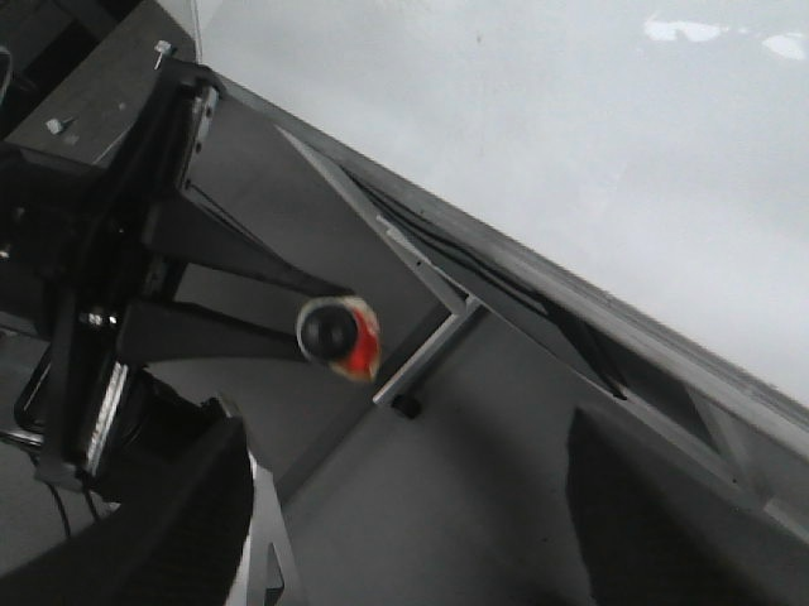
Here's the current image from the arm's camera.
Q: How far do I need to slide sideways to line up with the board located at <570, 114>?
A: Around 8 cm to the right.
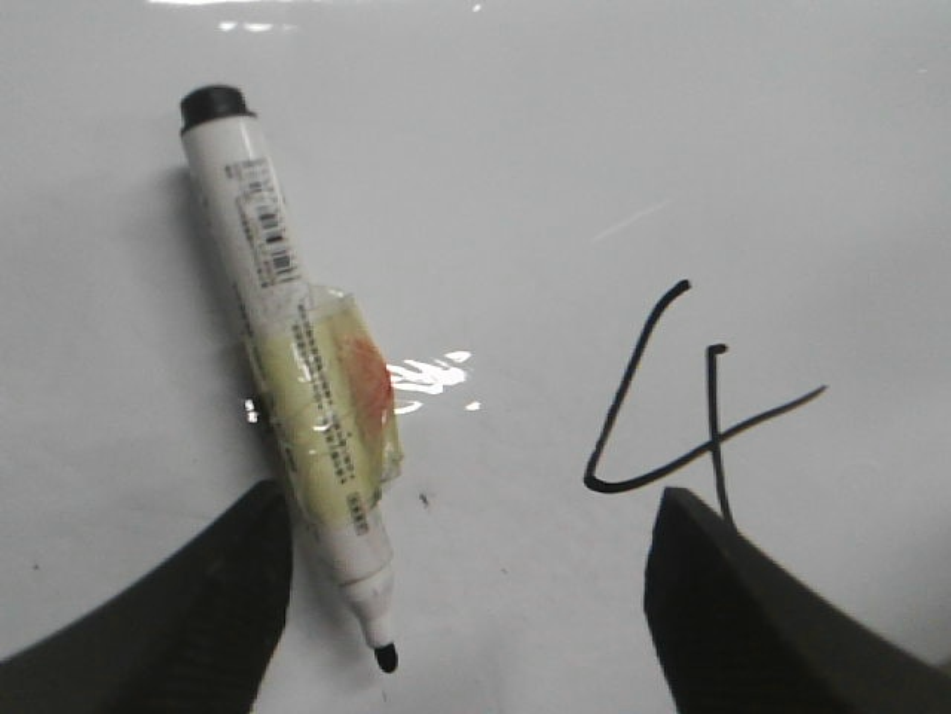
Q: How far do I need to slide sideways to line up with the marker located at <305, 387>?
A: Around 3 cm to the left.
